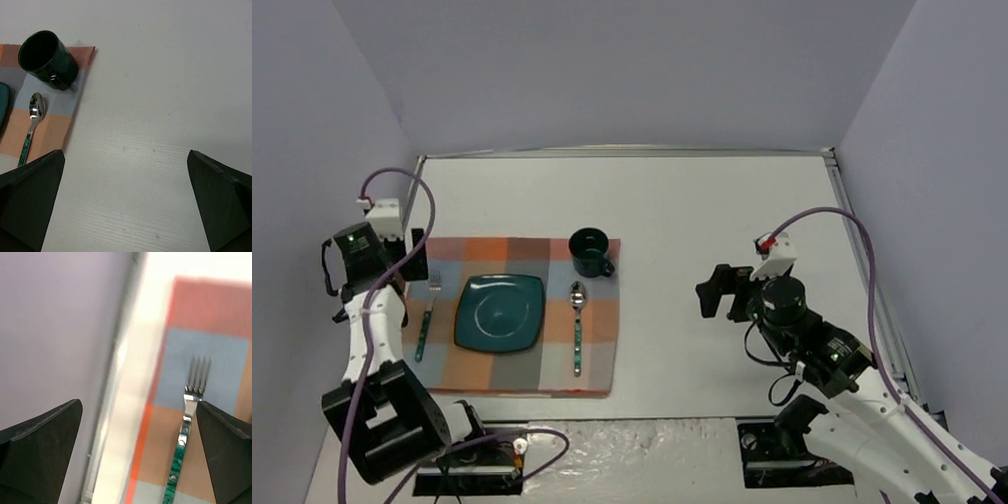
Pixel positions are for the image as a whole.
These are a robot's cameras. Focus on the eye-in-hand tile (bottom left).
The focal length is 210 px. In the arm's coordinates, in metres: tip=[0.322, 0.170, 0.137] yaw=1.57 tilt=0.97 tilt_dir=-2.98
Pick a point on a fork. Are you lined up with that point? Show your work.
Fork: at (188, 430)
Spot straight below the gripper: (164, 400)
Offset right in the image ≈ 0.030 m
Offset up in the image ≈ -0.039 m
Image right, in the arm's axes = (cos(yaw), sin(yaw)) = (cos(1.57), sin(1.57)) = (0.001, 1.000)
Image up, in the arm's axes = (-sin(yaw), cos(yaw)) = (-1.000, 0.001)
Move = offset right · image right + offset up · image up = 0.030 · (0.001, 1.000) + (-0.039) · (-1.000, 0.001) = (0.039, 0.030) m
Target = tip + move = (0.322, 0.170) + (0.039, 0.030) = (0.361, 0.200) m
Length of the move = √(0.039² + 0.030²) = 0.049 m
Lined up (within 0.02 m)? 0.049 ≥ 0.02, so no
